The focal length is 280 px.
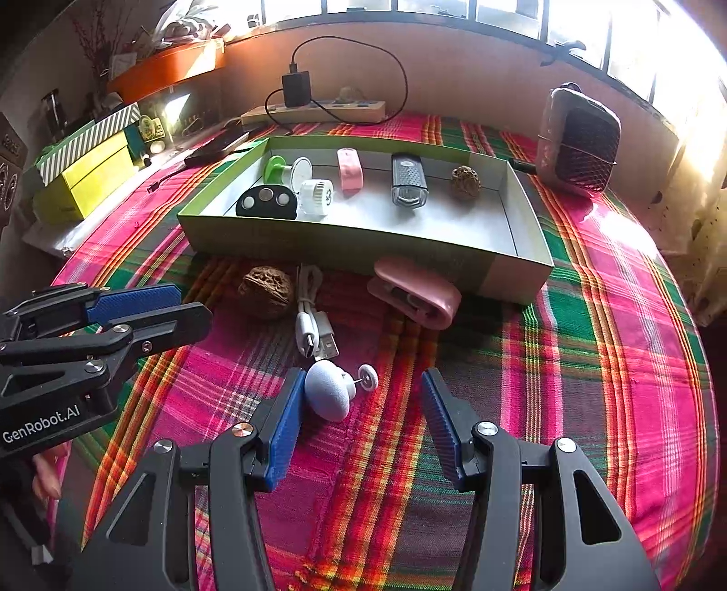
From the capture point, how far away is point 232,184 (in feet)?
0.688

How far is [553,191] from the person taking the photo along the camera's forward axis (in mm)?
260

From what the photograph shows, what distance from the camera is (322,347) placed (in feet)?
0.435

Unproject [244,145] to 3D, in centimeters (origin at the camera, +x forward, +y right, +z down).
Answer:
(33.2, -17.0, -23.1)

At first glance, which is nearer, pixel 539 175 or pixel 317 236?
pixel 317 236

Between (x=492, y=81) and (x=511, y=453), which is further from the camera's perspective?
(x=492, y=81)

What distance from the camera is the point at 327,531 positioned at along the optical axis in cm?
8.5

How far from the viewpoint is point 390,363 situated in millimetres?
134

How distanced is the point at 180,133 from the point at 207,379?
22.08 inches

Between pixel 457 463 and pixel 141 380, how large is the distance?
16.6 cm

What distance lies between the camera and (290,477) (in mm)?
100

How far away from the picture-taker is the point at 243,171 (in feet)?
0.719

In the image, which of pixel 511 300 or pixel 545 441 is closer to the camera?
pixel 545 441

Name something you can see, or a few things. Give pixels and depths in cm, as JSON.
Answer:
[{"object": "shallow cardboard box", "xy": [363, 247], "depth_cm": 14.8}, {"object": "white cap", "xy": [316, 196], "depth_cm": 18.4}, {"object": "walnut", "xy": [465, 181], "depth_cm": 20.3}, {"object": "green spool", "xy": [275, 169], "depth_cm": 20.9}, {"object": "pink clip", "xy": [416, 293], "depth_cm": 13.1}, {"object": "black light", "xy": [407, 180], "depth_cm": 19.6}]

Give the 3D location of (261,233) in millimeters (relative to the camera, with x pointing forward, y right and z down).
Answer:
(155, -59, -42)

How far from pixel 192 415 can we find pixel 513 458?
0.451 feet

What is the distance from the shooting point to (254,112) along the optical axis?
15.58 inches

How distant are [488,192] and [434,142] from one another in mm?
151
